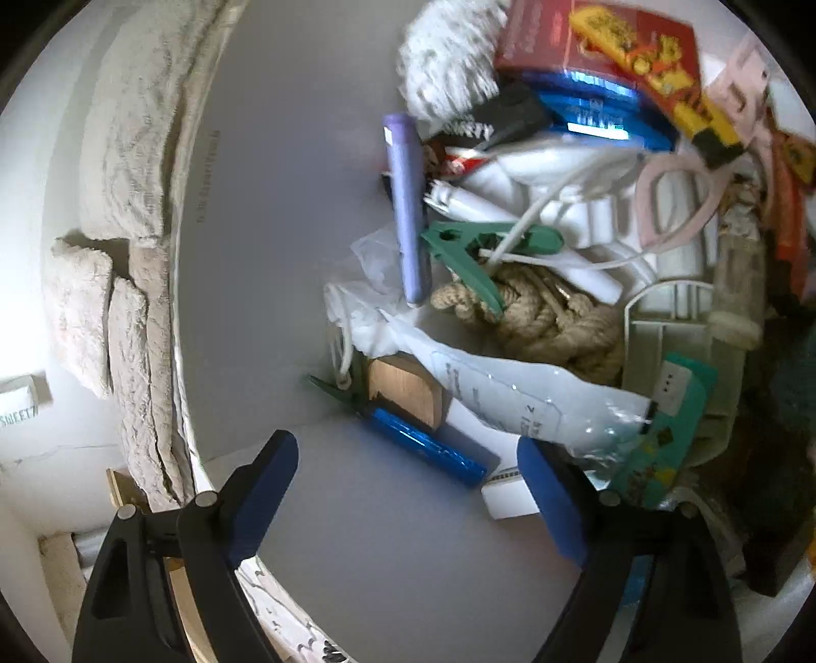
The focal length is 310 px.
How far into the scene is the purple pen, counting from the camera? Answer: about 9.8 cm
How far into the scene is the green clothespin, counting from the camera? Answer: about 9.6 cm
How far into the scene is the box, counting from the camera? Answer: about 11.3 cm
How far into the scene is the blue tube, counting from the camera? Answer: about 15.3 cm
